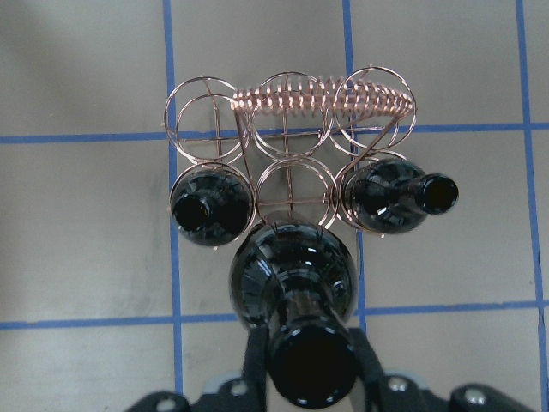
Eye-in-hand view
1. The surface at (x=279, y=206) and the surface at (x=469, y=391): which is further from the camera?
surface at (x=279, y=206)
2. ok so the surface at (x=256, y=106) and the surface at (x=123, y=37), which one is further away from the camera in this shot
surface at (x=123, y=37)
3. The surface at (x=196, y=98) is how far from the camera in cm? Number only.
51.4
